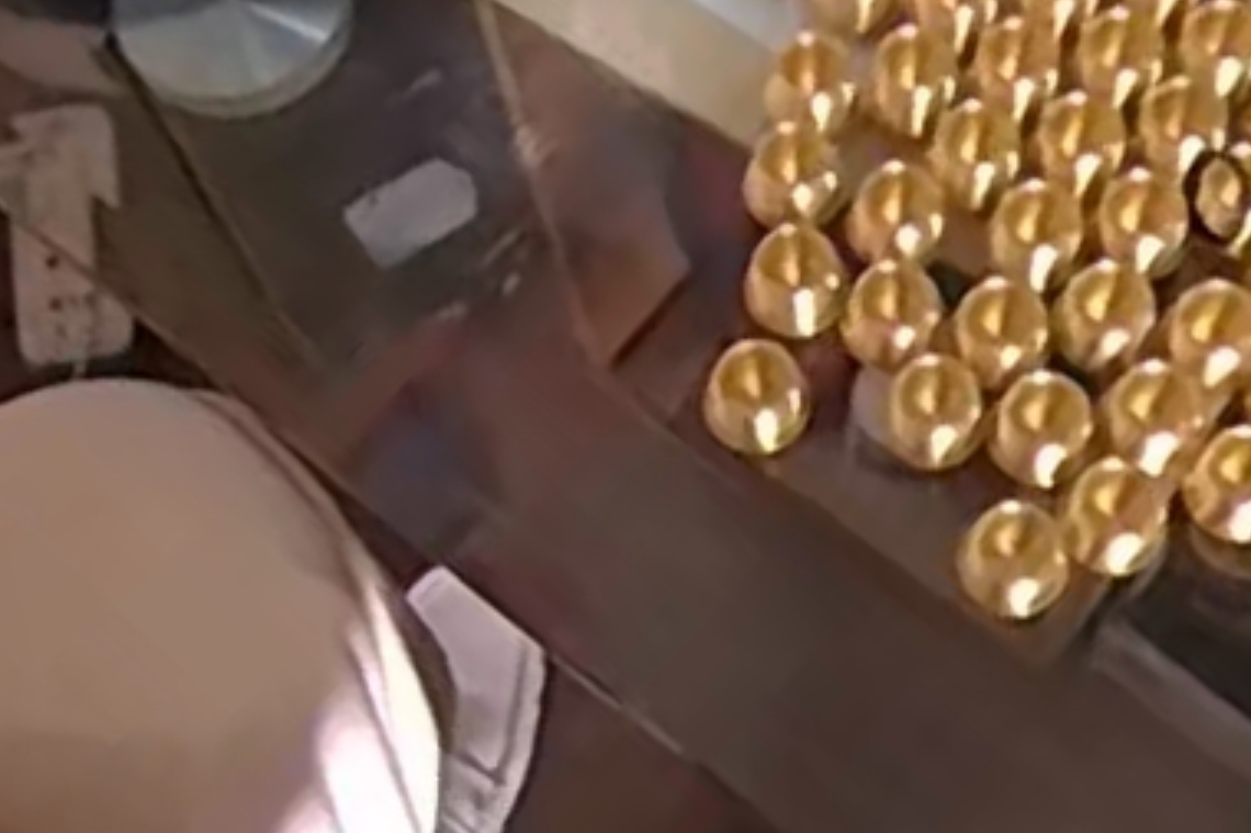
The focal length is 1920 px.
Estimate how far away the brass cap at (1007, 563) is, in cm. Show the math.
Edges: (1015, 499), (1015, 626)
Real span ≈ 2.5 cm
Span in pixels = 626 − 499 = 127 px
Distance = focal length × real span ÷ span in pixels = 1920 × 2.5 ÷ 127 = 37.8 cm
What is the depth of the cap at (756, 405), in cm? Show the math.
Edges: (756, 337), (756, 460)
Real span ≈ 2.5 cm
Span in pixels = 460 − 337 = 123 px
Distance = focal length × real span ÷ span in pixels = 1920 × 2.5 ÷ 123 = 39.0 cm
